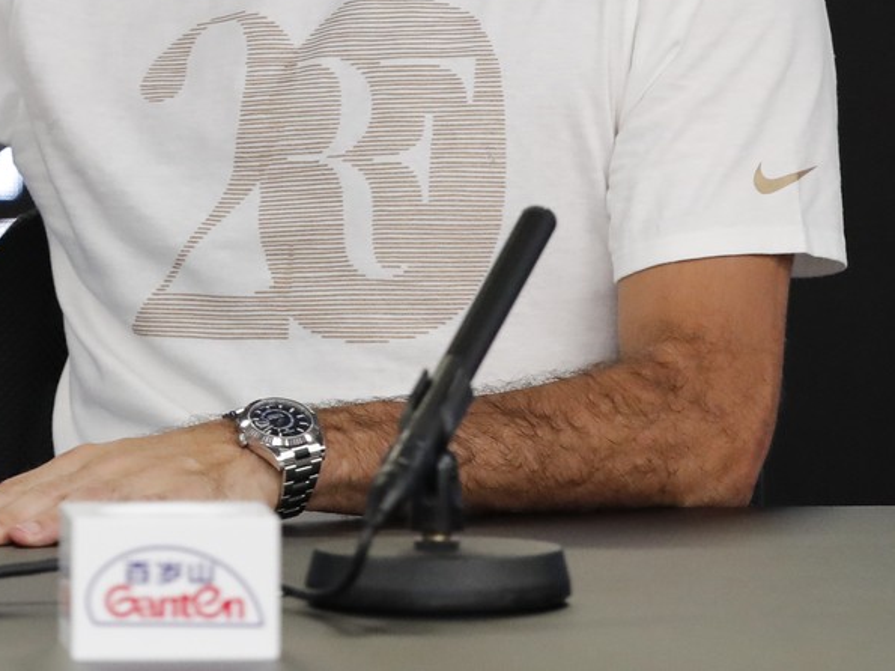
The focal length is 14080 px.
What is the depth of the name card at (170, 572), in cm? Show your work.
Edges: (60, 582), (282, 582)
Physical size across the view ≈ 10.5 cm
Size in the image = 282 − 60 = 222 px
Depth = focal length × physical size / size in the image = 14080 × 10.5 / 222 = 665.9 cm
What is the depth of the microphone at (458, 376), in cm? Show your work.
Edges: (539, 206), (377, 525)
Physical size across the view ≈ 17.0 cm
Size in the image = √((539 − 377)² + (525 − 206)²) = 358 px
Depth = focal length × physical size / size in the image = 14080 × 17.0 / 358 = 668.6 cm
